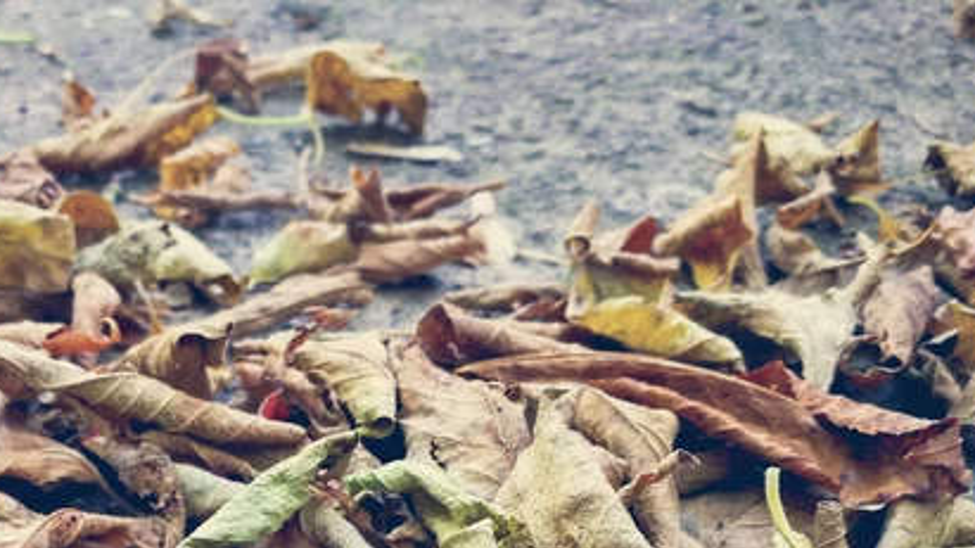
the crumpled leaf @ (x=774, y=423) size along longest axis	86 mm
